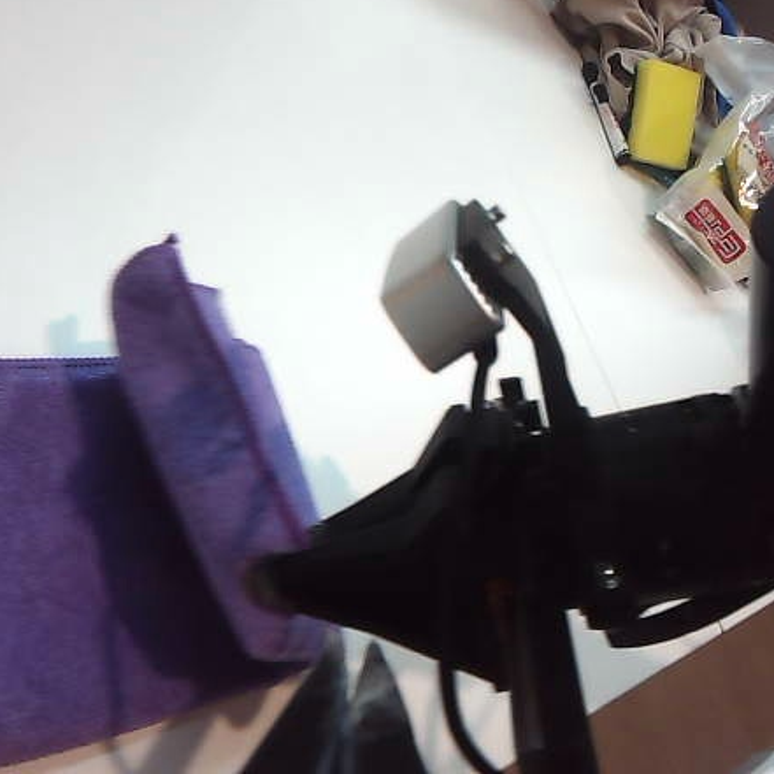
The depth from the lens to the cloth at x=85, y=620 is 11.4 in.
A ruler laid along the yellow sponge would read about 4.2 in.
